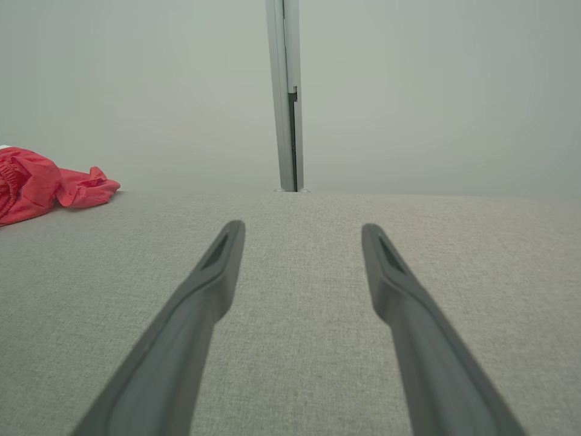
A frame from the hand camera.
How far is pixel (94, 75) from where the picture was taken (cm)? around 75 cm
Give me the depth of pixel (123, 121). In cm, please. around 80 cm
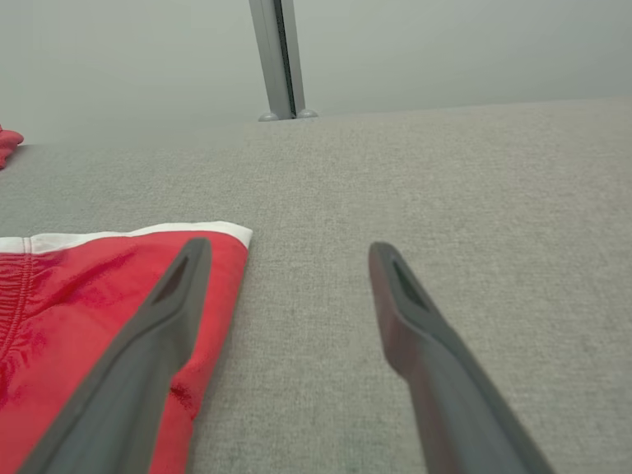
How far is pixel (210, 420) from where the picture was taken (cm)? around 18 cm
Give me the depth of pixel (96, 121). In cm, please. around 74 cm
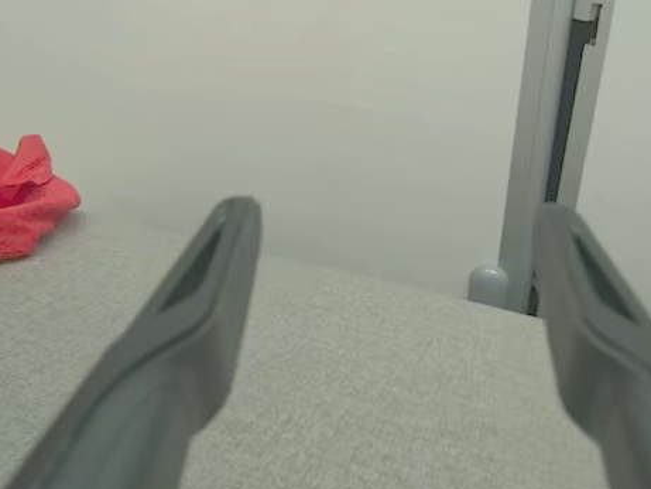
How far is pixel (174, 445) from where the picture was taken (cm)? around 8 cm
Give me the depth of pixel (548, 431). In cm, please. around 28 cm
